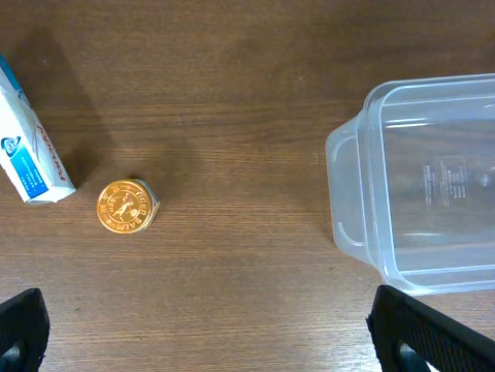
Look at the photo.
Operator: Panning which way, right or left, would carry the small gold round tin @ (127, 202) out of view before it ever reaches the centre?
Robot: right
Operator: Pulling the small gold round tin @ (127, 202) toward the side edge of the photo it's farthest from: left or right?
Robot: right
